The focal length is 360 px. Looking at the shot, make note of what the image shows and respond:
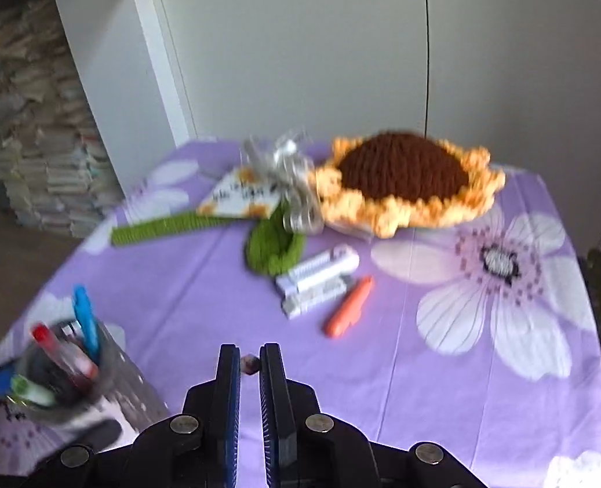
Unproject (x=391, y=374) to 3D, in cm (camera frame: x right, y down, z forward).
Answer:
(6.9, 9.5, 24.6)

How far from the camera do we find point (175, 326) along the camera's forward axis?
0.289m

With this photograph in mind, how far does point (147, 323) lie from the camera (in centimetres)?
29.2

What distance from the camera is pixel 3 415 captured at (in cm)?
20.9

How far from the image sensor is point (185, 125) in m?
0.770

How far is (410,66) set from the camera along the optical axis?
58.1 cm

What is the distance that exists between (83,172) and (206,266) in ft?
3.110

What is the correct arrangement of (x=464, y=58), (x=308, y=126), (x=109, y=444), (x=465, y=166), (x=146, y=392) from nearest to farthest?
(x=109, y=444) → (x=146, y=392) → (x=465, y=166) → (x=464, y=58) → (x=308, y=126)

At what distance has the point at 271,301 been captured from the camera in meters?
0.306

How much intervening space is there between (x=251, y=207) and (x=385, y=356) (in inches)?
7.55

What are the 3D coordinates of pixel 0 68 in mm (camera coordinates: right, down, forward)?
(-984, -633, 782)

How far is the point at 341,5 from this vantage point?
1.746 feet

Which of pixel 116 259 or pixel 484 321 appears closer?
pixel 484 321

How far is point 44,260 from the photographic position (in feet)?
3.810

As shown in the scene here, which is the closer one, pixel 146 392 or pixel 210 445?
pixel 210 445

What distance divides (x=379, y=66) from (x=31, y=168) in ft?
4.185

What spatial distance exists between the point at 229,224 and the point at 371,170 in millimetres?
165

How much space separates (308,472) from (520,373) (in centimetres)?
24.3

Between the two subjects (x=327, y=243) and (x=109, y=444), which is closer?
(x=109, y=444)

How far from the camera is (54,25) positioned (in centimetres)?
64.6

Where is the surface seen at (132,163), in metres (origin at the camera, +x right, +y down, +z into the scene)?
(-0.420, -0.211, 0.821)

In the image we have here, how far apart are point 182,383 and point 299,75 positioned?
1.968ft

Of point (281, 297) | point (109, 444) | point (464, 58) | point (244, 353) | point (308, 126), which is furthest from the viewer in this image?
point (308, 126)
